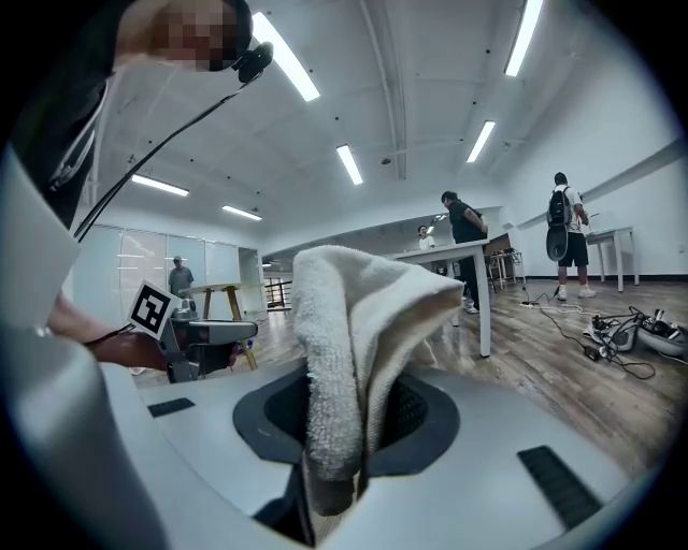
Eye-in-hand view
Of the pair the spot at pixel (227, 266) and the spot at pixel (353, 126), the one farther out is the spot at pixel (227, 266).
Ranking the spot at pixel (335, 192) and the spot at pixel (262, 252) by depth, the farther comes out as the spot at pixel (262, 252).
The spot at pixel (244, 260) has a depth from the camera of 5.44m.
